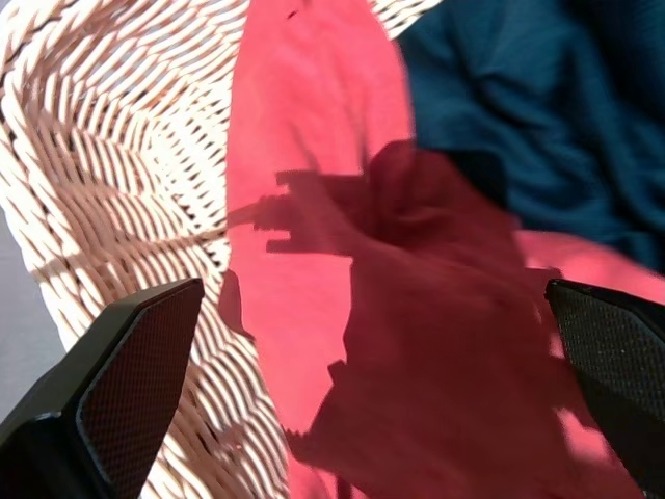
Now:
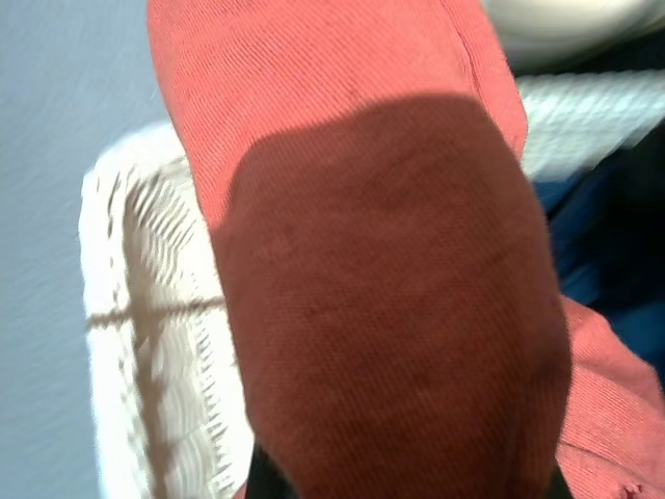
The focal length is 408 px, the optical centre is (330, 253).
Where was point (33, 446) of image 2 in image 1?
hidden
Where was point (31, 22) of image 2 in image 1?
out of view
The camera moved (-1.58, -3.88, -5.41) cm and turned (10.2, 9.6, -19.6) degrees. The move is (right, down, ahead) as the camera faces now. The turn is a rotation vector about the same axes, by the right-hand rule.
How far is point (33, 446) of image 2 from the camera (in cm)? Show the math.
Match in image 1: hidden, so can't triangulate
Depth by eye ≈ 51.0 cm
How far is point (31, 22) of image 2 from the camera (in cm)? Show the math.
Match in image 1: out of view, so can't triangulate
Depth by eye ≈ 67.3 cm
